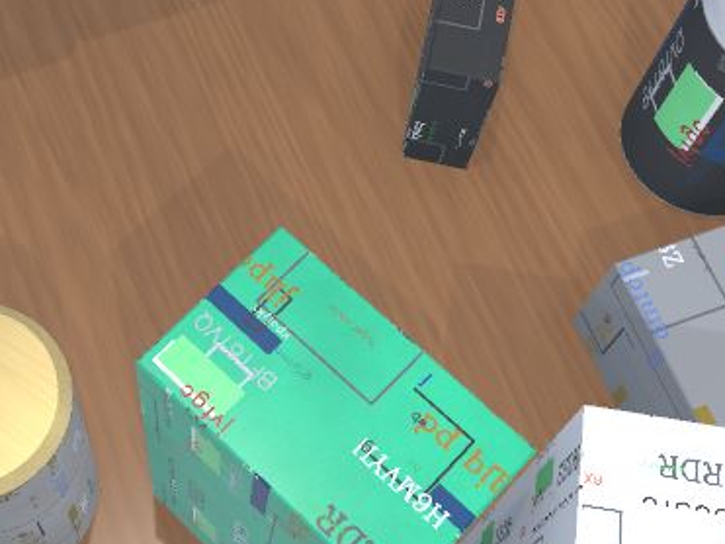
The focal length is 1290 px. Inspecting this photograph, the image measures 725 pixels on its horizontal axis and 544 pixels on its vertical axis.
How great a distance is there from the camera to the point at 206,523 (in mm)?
463

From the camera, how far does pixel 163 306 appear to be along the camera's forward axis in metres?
0.54

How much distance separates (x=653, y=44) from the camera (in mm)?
619

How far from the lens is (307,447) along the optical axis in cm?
35.9

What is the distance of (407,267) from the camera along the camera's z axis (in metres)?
0.56

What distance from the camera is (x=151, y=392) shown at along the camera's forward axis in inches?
14.80

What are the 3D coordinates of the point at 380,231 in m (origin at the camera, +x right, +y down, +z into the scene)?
(0.007, -0.017, 0.563)

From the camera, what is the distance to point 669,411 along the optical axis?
0.50 m

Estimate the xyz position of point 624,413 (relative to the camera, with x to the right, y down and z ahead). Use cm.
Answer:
(6.8, 3.7, 34.2)

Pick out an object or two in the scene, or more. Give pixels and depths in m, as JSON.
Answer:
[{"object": "box", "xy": [466, 32], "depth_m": 0.522}]

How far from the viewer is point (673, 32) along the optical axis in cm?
53.3
